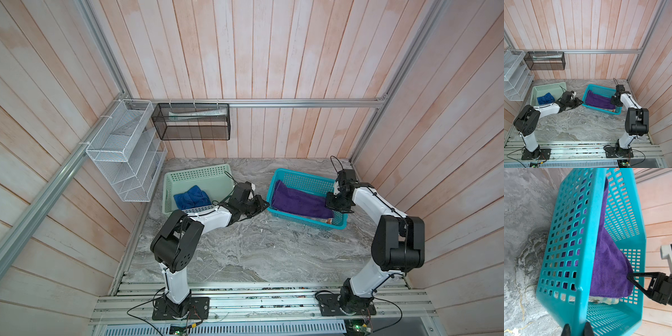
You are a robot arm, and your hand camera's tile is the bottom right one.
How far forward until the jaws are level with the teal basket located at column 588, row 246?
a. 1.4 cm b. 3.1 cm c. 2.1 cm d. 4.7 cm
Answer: b.
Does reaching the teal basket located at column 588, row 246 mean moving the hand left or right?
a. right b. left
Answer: a.
